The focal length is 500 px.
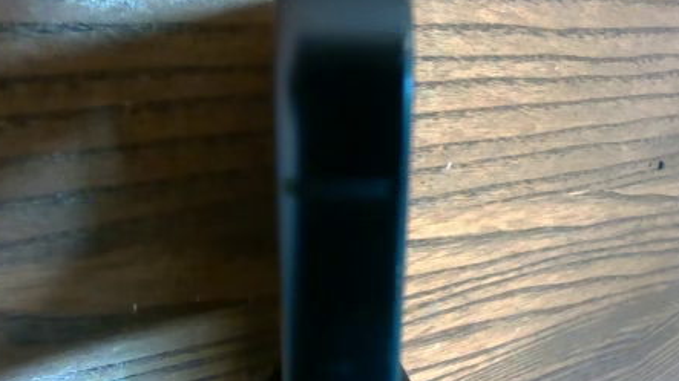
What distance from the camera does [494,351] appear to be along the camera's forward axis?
169 millimetres

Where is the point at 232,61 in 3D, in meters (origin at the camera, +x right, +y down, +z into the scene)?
(-0.020, -0.024, 0.094)

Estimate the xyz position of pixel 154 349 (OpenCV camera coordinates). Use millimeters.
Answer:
(-37, 32, 100)

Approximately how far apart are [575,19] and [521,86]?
0.098ft

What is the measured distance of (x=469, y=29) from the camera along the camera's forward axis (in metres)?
0.13

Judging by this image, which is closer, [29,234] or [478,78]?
[29,234]

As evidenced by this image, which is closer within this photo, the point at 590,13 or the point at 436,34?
the point at 436,34

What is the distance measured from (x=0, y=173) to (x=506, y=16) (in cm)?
12.1

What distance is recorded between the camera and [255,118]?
100mm

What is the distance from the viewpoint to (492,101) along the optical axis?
13.8cm

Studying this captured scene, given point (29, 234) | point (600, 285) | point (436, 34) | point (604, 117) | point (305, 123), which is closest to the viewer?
point (305, 123)

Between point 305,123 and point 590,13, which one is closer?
point 305,123

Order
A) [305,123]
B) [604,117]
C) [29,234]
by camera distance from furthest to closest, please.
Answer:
[604,117] > [29,234] > [305,123]

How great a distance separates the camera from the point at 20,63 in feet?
0.25

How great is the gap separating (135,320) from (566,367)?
0.575 ft

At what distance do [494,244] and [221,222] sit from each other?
0.09 meters

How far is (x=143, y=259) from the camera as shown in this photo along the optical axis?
3.72 inches

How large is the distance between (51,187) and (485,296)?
0.12 meters

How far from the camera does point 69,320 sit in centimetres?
9.0

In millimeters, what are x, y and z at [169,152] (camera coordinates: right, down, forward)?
(-31, -7, 92)

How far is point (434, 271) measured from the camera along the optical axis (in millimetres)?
142

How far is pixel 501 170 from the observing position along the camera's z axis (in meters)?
0.15

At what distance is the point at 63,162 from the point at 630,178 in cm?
19.5
